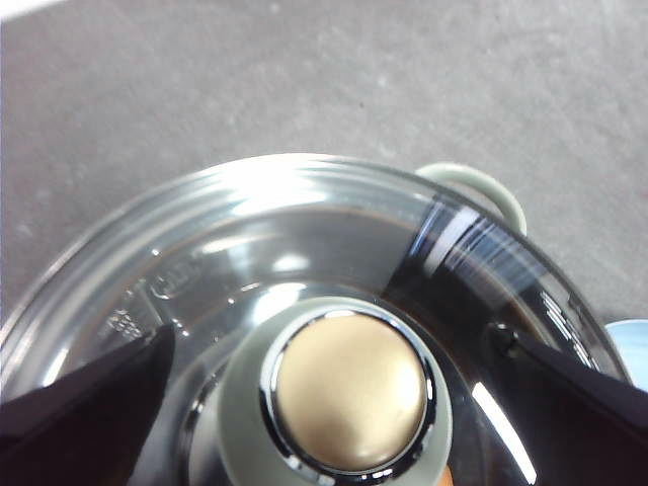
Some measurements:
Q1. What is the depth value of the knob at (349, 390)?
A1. About 11.9 centimetres from the camera.

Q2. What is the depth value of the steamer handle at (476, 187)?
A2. About 25.3 centimetres from the camera.

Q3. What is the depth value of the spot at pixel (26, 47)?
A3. About 42.2 centimetres from the camera.

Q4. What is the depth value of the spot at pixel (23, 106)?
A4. About 38.8 centimetres from the camera.

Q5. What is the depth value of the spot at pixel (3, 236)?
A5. About 33.2 centimetres from the camera.

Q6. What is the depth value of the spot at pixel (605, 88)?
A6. About 48.5 centimetres from the camera.

